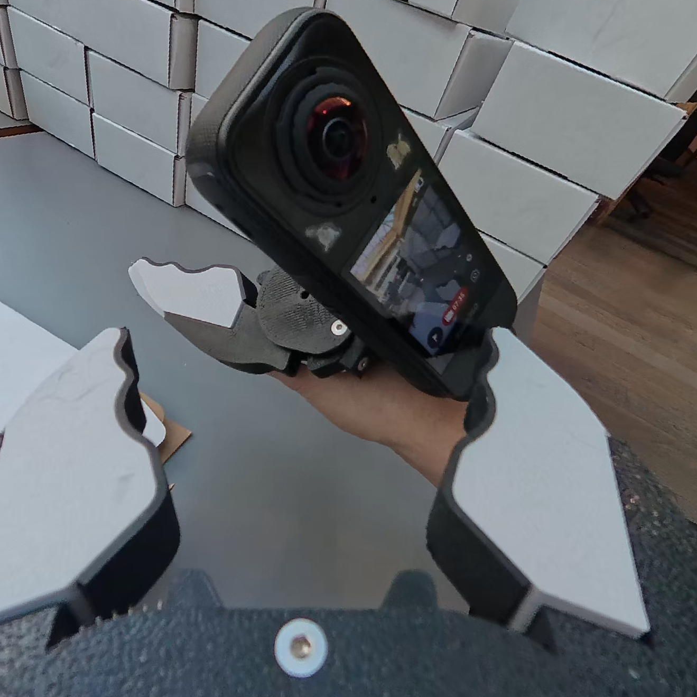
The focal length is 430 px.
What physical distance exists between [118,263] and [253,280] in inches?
4.56

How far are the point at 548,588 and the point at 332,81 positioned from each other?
96mm

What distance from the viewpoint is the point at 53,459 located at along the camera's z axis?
0.233ft

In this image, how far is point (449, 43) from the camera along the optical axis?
0.29 metres

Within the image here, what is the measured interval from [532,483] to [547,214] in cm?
28.1

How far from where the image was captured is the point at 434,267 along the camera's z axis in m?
0.12

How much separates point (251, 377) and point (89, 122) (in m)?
0.34

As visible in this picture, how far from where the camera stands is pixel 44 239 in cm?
33.0

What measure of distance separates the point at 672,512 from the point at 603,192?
10.82 inches

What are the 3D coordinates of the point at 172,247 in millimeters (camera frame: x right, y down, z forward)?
(-167, -94, 382)

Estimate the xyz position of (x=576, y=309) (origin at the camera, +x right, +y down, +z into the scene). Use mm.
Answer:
(1165, -200, 2382)

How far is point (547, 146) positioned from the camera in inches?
11.54

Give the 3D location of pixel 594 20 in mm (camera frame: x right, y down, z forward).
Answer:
(136, -186, 263)

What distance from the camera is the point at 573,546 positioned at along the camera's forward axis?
6.7 centimetres

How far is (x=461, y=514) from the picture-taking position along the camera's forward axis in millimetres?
70

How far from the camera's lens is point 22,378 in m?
0.23

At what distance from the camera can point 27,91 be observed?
1.418 feet

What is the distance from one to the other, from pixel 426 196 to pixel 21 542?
110mm
